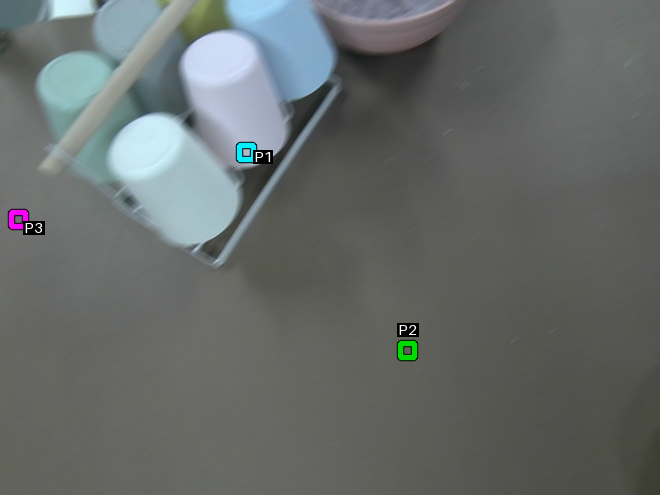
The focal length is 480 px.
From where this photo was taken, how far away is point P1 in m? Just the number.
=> 0.384
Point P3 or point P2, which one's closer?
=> point P2
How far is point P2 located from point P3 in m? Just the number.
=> 0.426
